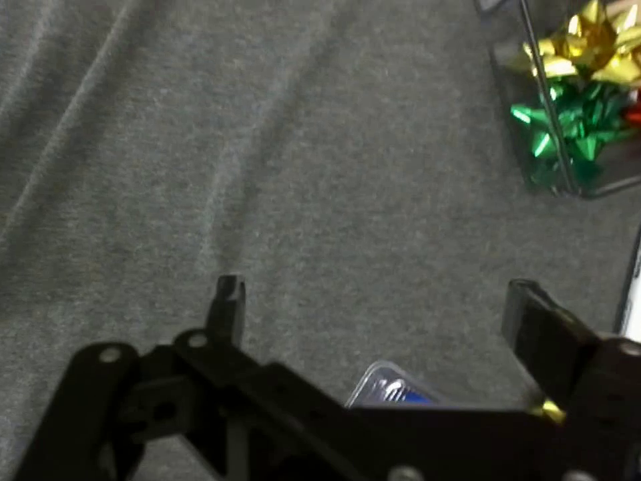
The camera's distance to the shiny gold bow seen at [593, 44] comes out to 26.5 centimeters.
The camera's distance to the shiny green bow seen at [585, 123] comes out to 28.2 centimeters.
In this image, the depth of the point at [294, 346] is roughly 30.0 centimeters.
Between the point at [19, 337] and the point at [100, 147], the distance is 12.3 centimeters.
The point at [416, 130] appears at a camera distance of 31.0 centimeters.
The distance separating the shiny gold bow seen at [593, 44] and the point at [240, 159] is roughly 20.0 centimeters.
The vector from the shiny green bow seen at [585, 123] to the point at [162, 30] has a length of 24.9 centimeters.
The point at [240, 159] sits 29.5 centimeters from the camera.
